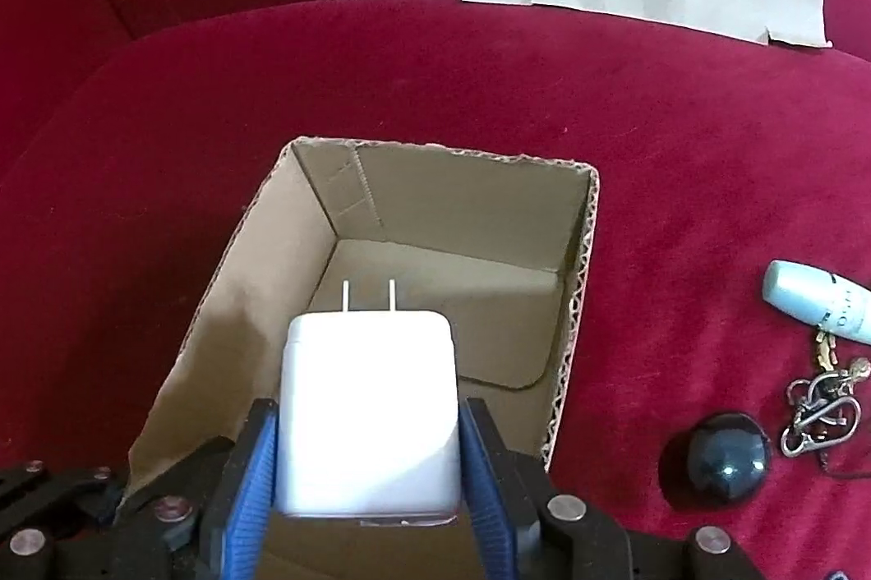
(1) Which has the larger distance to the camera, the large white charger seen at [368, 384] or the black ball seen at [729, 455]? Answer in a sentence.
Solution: Looking at the large white charger seen at [368, 384] and the black ball seen at [729, 455], the one further back is the black ball.
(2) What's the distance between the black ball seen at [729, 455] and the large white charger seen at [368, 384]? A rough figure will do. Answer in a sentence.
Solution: A straight line from the black ball seen at [729, 455] to the large white charger seen at [368, 384] would be 13 cm long.
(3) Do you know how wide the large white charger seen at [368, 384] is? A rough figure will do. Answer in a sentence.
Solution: The width across the large white charger seen at [368, 384] works out to 4 cm.
